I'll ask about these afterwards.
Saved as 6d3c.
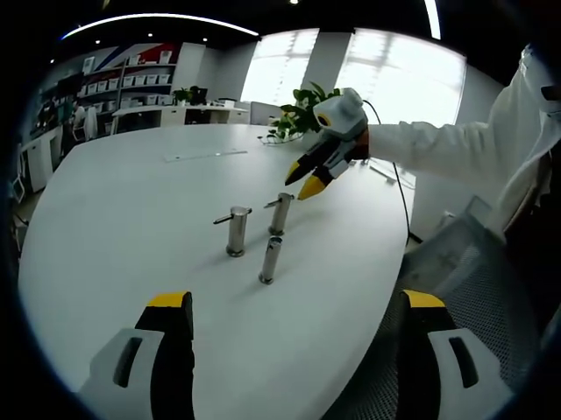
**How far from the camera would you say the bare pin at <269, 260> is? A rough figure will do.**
From the viewpoint of this photo, the bare pin at <269, 260> is 19 cm away.

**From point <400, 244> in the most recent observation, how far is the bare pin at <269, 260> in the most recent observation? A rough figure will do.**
The distance from point <400, 244> in the most recent observation to the bare pin at <269, 260> in the most recent observation is 32 cm.

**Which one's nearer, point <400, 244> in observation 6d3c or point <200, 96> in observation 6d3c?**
Depth-wise, of point <400, 244> in observation 6d3c and point <200, 96> in observation 6d3c, the nearer is point <400, 244> in observation 6d3c.

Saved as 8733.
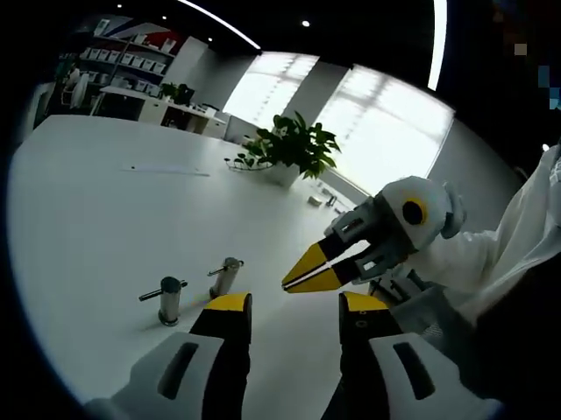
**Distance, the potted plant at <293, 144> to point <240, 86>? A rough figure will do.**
Measured point to point, the potted plant at <293, 144> and point <240, 86> are 385 cm apart.

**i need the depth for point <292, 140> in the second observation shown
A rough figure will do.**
In camera coordinates, point <292, 140> in the second observation shown has a depth of 82 cm.

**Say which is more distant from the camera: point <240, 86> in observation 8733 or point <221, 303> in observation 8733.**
Comparing how far point <240, 86> in observation 8733 and point <221, 303> in observation 8733 are from the camera, the farther is point <240, 86> in observation 8733.

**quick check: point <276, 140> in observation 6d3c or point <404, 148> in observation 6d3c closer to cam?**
Of point <276, 140> in observation 6d3c and point <404, 148> in observation 6d3c, the one in front from the camera's view is point <404, 148> in observation 6d3c.

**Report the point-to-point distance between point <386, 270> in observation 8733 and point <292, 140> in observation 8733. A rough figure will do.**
The estimated distance from point <292, 140> in observation 8733 to point <386, 270> in observation 8733 is 78 cm.

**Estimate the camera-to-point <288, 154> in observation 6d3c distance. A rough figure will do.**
The z-distance from the camera to point <288, 154> in observation 6d3c is 72 cm.

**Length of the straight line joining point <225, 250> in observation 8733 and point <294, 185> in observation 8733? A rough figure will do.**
Measured in 3D, the distance from point <225, 250> in observation 8733 to point <294, 185> in observation 8733 is 82 cm.

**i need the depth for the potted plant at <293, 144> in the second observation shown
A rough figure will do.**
Looking through the camera, the potted plant at <293, 144> in the second observation shown is about 82 cm away.

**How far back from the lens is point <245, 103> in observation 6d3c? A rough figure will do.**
Point <245, 103> in observation 6d3c sits 350 cm from the camera.

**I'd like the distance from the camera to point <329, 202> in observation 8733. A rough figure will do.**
The depth of point <329, 202> in observation 8733 is 106 cm.

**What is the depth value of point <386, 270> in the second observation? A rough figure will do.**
The depth of point <386, 270> in the second observation is 17 cm.

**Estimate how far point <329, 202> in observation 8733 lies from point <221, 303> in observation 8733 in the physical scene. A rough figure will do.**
Point <329, 202> in observation 8733 lies at a distance from point <221, 303> in observation 8733 of about 101 cm.

